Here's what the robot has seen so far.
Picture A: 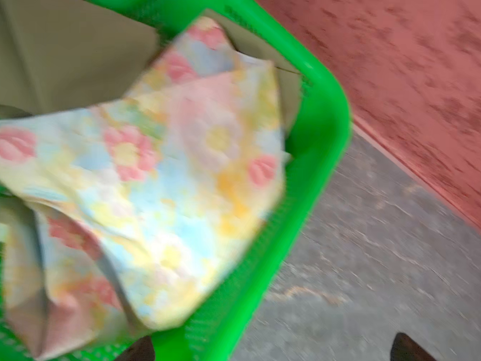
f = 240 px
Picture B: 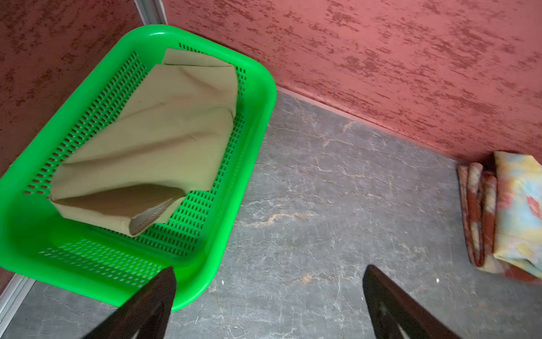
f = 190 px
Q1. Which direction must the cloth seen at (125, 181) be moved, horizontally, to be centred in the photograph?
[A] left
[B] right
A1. B

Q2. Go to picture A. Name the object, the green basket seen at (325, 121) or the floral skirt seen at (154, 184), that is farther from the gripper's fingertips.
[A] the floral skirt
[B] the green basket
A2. B

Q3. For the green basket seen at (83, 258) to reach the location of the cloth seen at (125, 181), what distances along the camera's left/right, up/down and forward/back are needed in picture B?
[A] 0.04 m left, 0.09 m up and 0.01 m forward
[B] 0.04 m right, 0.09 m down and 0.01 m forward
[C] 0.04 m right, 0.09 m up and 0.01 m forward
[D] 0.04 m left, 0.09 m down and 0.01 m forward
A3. C

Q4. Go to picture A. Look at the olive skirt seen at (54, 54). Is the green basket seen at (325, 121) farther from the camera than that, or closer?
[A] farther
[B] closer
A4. A

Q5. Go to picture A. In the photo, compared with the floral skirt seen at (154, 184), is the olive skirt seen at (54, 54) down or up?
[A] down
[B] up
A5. B

